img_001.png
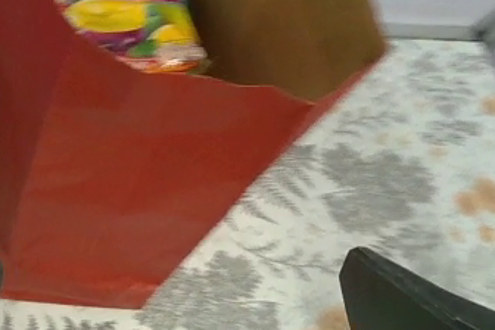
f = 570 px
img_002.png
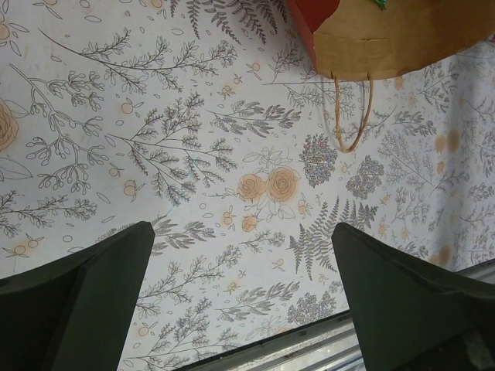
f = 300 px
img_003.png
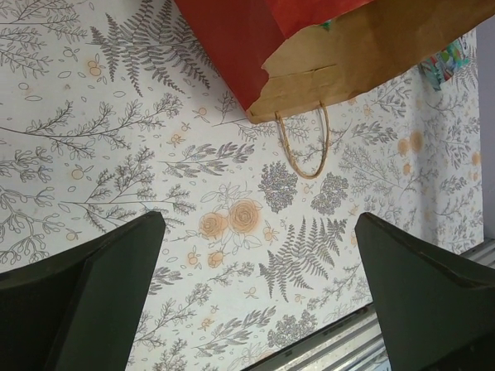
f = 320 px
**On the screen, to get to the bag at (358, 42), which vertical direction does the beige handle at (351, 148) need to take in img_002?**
Up.

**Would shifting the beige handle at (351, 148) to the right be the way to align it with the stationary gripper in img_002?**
Nope.

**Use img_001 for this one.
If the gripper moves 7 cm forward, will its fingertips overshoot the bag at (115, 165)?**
Nope.

